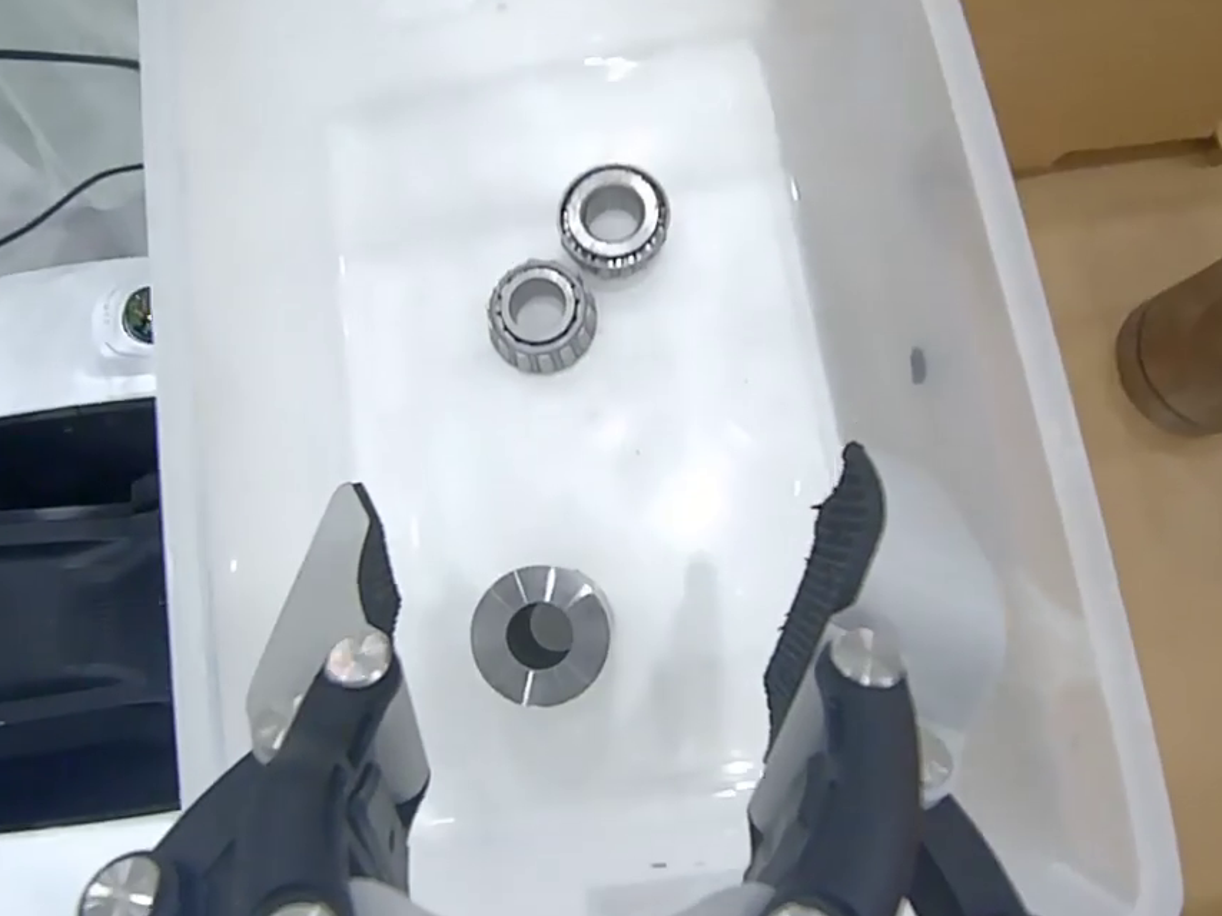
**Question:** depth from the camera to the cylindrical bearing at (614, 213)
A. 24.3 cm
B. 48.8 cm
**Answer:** A

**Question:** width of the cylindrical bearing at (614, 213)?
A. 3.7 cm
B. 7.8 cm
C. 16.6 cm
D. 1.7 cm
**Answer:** A

